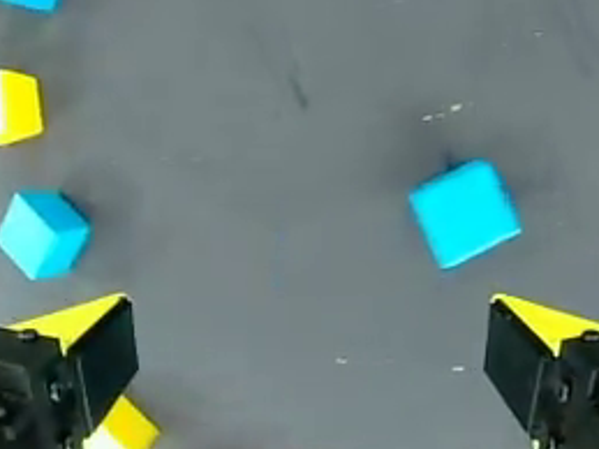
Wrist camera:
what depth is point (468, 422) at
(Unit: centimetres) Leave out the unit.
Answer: 21.3
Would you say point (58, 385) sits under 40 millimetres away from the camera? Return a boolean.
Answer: False
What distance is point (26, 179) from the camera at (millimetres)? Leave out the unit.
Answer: 232
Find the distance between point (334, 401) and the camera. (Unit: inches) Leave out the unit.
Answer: 8.7
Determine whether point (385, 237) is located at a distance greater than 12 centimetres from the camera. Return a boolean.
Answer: True
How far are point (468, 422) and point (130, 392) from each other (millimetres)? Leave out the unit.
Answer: 168
